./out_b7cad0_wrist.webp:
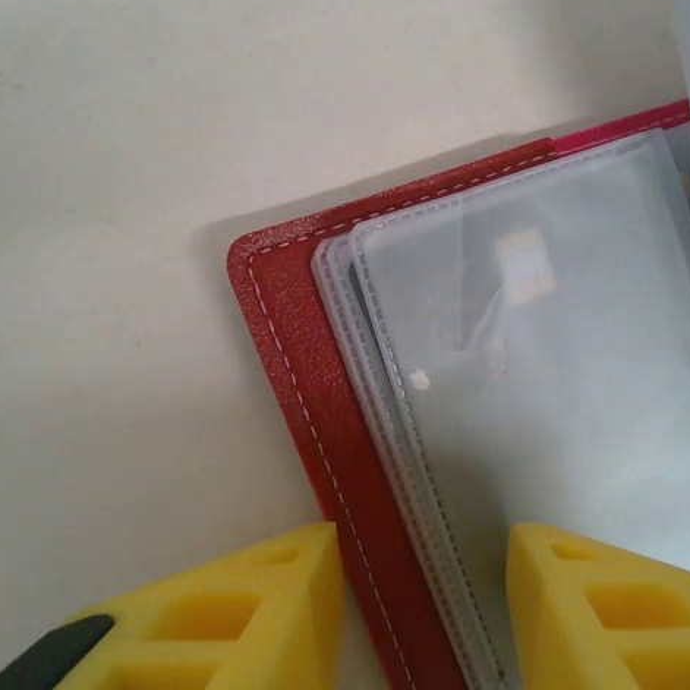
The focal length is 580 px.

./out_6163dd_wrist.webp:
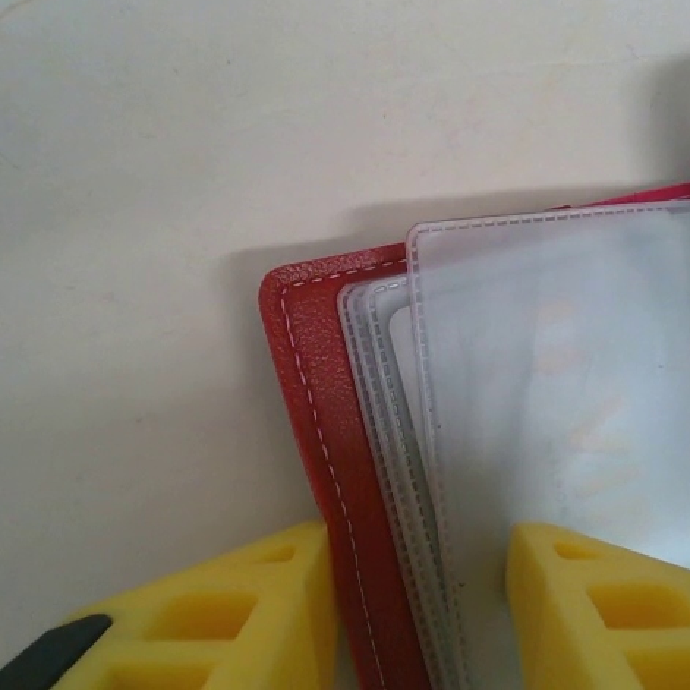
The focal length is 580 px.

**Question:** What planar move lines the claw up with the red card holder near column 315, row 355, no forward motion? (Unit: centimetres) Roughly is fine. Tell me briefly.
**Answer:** Translate 2 centimeters to the left and 3 centimeters up.

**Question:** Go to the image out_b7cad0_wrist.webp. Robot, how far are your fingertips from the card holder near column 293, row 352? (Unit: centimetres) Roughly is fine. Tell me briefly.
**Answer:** Looks like 4 centimeters.

